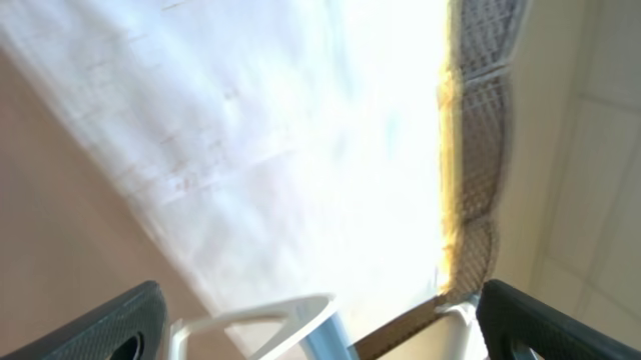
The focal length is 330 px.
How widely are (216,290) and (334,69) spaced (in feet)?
1.877

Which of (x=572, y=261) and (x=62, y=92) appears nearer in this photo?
(x=62, y=92)

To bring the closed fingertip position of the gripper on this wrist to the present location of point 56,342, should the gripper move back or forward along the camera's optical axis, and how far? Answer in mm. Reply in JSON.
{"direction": "back", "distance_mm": 31}

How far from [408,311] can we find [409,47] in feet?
2.988

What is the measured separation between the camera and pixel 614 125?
0.734m

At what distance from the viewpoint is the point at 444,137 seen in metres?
0.810

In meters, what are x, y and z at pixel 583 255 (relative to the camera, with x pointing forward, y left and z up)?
(0.914, -0.767, -0.212)

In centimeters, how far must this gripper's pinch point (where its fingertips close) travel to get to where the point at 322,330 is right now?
47.4

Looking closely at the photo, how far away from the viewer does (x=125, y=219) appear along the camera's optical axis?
562 millimetres

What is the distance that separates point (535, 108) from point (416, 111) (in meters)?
0.360

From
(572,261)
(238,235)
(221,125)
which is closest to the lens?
(221,125)

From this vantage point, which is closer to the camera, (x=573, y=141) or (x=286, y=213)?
(x=286, y=213)

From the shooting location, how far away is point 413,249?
996 millimetres

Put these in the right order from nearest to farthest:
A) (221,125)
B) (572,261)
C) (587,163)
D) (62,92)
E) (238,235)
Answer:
1. (62,92)
2. (221,125)
3. (238,235)
4. (587,163)
5. (572,261)

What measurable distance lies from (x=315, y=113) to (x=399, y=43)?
0.711 ft

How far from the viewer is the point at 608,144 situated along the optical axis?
757 millimetres

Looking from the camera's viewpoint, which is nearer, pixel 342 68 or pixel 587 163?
pixel 342 68

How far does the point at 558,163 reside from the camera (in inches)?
34.35

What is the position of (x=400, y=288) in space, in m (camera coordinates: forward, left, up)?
(1.075, -0.287, -0.358)

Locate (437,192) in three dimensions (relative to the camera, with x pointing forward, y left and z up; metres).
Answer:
(0.905, -0.345, -0.032)

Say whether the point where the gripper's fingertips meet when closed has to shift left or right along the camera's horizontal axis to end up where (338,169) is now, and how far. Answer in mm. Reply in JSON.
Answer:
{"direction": "right", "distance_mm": 55}

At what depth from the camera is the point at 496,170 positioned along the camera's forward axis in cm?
93.3

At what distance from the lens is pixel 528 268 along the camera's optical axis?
1.085 m

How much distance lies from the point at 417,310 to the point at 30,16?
1264mm

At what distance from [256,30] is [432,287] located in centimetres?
101.9

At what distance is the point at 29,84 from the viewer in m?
0.453

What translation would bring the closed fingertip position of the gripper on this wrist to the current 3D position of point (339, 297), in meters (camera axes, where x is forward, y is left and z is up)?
(0.875, -0.076, -0.314)
